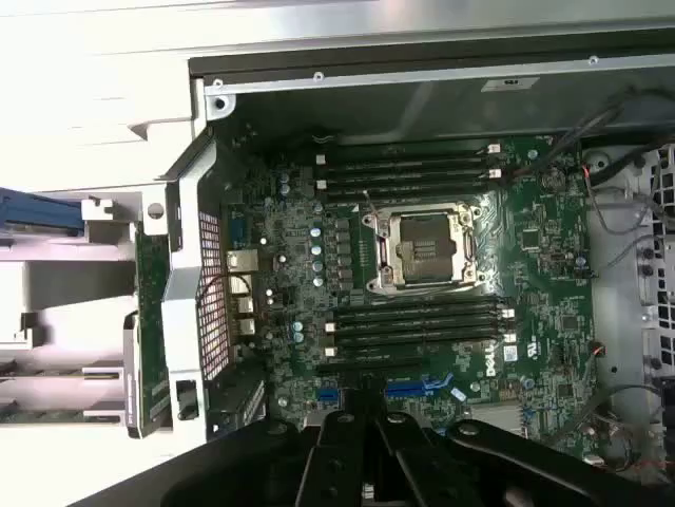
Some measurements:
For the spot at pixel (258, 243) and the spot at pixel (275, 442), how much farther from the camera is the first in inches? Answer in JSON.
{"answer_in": 10.2}

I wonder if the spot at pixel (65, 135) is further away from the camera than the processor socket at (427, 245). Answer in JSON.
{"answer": false}

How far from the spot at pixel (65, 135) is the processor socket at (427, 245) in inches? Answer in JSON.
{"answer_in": 10.5}

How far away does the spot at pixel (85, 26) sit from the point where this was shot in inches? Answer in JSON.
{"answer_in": 7.9}

